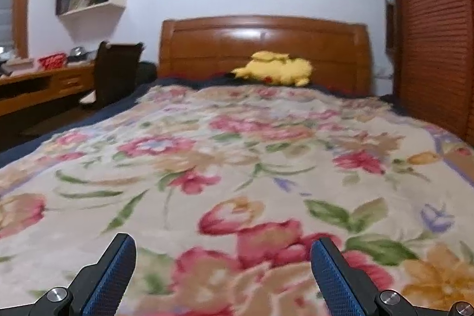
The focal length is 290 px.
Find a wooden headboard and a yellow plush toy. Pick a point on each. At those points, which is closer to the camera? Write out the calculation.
Wooden headboard: at (203, 47), depth ~ 181.7 cm
Yellow plush toy: at (272, 68), depth ~ 157.7 cm
Depths: 157.7 < 181.7
Answer: yellow plush toy
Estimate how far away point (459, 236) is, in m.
0.309
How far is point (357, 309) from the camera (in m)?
0.072
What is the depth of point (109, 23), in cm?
193.7
